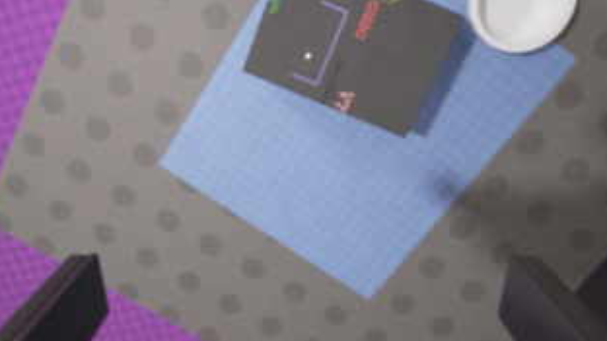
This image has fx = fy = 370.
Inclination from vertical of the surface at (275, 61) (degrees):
90 deg
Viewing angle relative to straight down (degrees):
19 deg
